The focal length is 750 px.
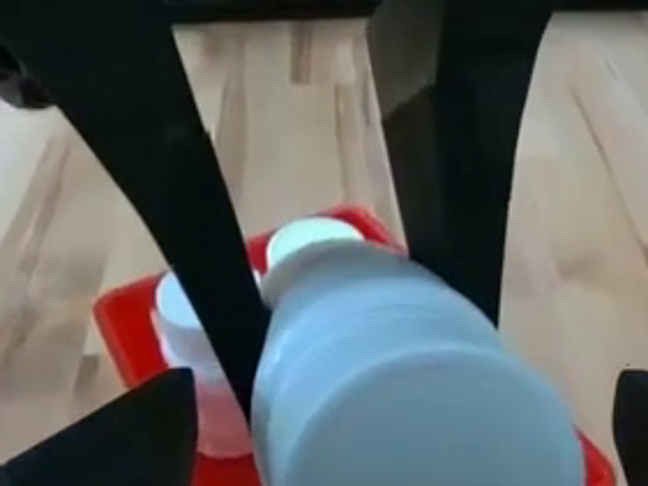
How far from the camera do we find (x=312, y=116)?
1.577 feet

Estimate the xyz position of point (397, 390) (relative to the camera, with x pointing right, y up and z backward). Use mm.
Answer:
(8, -16, -81)

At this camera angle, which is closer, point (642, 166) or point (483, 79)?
point (483, 79)

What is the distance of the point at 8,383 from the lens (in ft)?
1.052

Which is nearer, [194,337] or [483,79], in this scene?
[483,79]

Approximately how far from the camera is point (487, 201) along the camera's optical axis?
0.123 meters

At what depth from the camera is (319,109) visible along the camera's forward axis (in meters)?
0.488

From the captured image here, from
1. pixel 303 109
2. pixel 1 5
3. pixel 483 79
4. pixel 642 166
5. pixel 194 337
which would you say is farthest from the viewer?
pixel 303 109

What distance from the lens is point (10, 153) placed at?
45.4cm

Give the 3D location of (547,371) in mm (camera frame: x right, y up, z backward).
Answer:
(97, -56, -321)

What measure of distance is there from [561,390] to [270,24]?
1.256 feet

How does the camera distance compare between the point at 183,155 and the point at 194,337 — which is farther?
the point at 194,337

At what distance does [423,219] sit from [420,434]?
0.057 metres

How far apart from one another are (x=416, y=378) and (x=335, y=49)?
49.4 centimetres

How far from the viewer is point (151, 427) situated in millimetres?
85

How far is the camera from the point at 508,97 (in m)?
0.120

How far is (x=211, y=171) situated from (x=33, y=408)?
0.238 metres

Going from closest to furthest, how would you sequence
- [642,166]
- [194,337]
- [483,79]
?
[483,79] < [194,337] < [642,166]

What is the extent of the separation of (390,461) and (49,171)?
399 mm

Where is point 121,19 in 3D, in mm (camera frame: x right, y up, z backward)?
(-26, 29, -98)

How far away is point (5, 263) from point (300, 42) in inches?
11.04

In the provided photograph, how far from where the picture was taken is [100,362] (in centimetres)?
32.8

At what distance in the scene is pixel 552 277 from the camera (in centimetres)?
36.5
